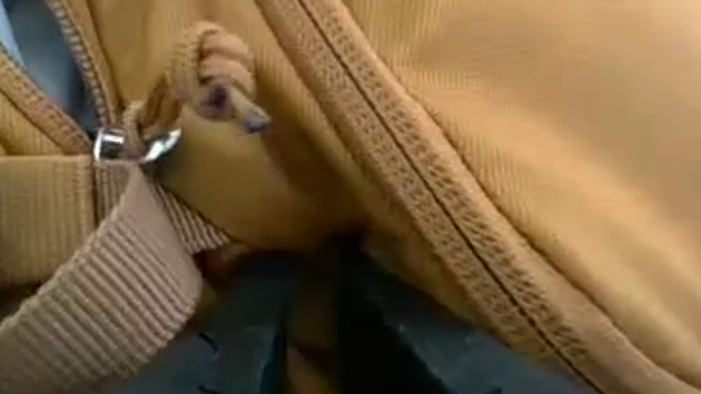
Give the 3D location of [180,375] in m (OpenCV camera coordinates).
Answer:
(-0.017, 0.018, 0.061)

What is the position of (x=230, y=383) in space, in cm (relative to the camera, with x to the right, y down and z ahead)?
(-1.2, 1.8, 6.1)

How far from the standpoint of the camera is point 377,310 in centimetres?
8.2

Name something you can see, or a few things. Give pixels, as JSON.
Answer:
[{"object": "tan webbing strap", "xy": [58, 259]}]

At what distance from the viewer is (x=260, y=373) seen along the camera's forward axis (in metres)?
0.064

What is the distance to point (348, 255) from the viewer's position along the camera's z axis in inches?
4.03

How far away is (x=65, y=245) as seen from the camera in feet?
0.309

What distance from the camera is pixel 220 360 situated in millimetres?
65

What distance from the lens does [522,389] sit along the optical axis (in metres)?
0.065

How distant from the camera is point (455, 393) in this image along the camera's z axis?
0.208ft

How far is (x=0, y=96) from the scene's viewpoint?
4.00 inches
